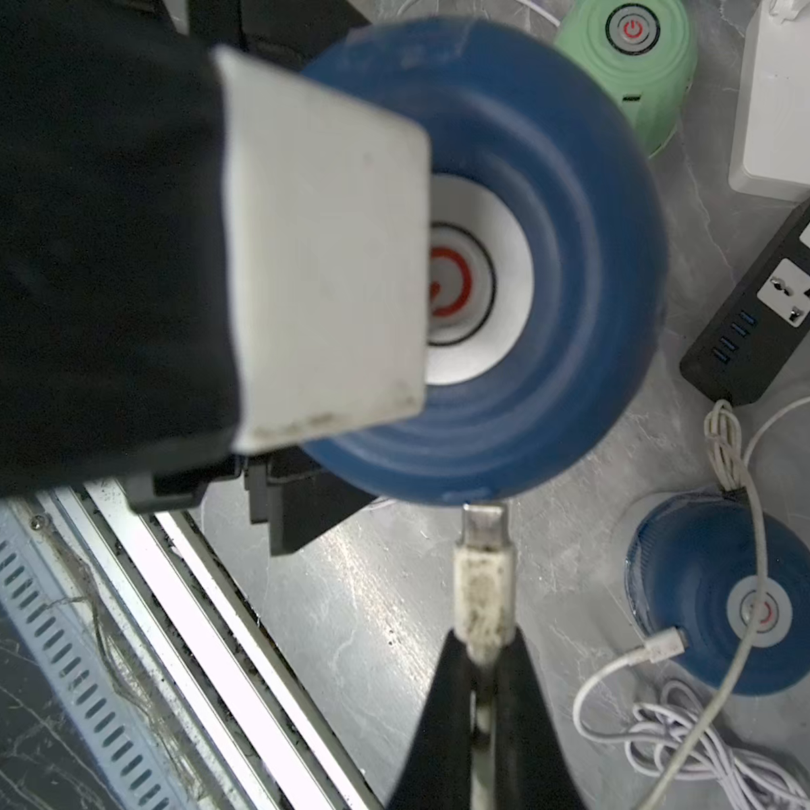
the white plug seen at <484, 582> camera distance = 8 centimetres
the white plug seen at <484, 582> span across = 1 centimetre
